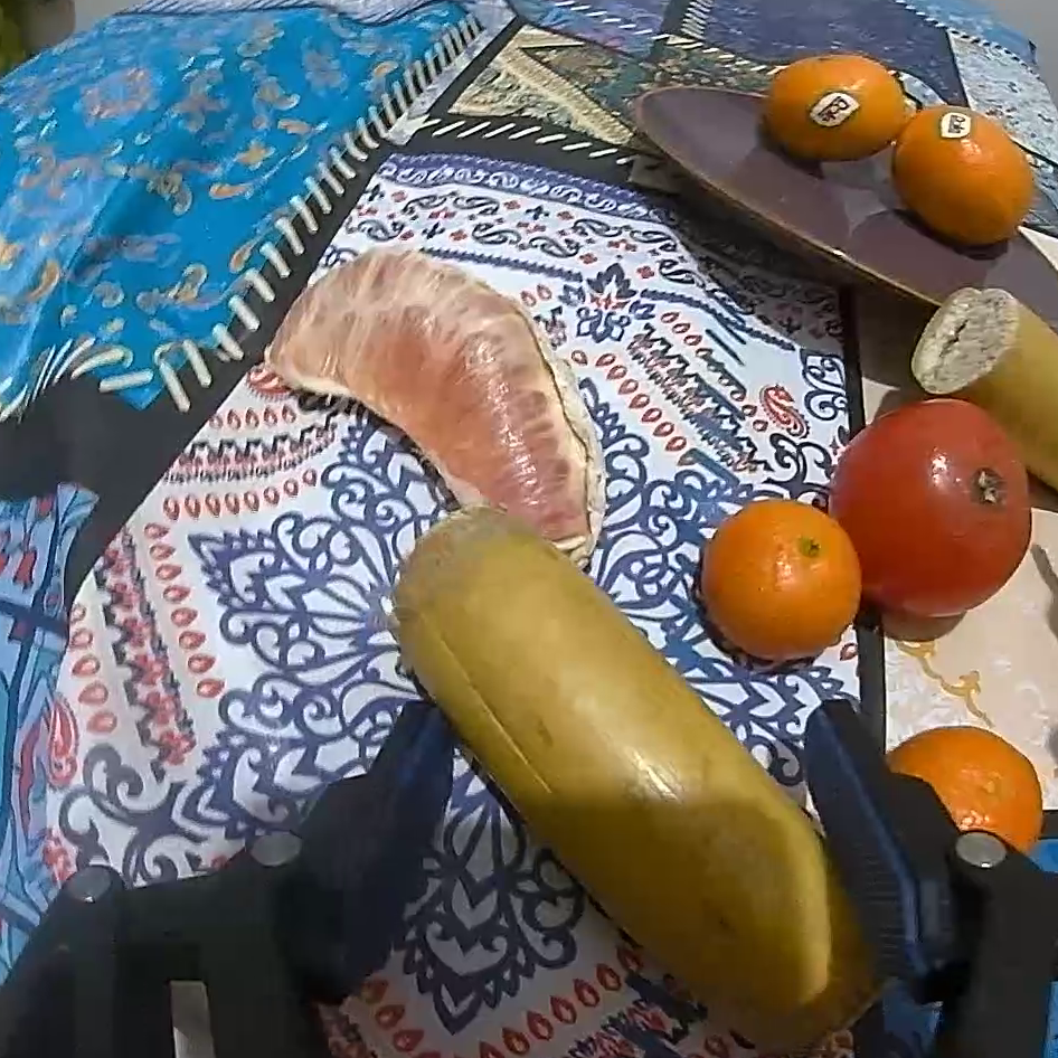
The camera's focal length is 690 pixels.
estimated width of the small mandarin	33 millimetres
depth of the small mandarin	131 millimetres
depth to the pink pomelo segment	148 millimetres
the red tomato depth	131 millimetres
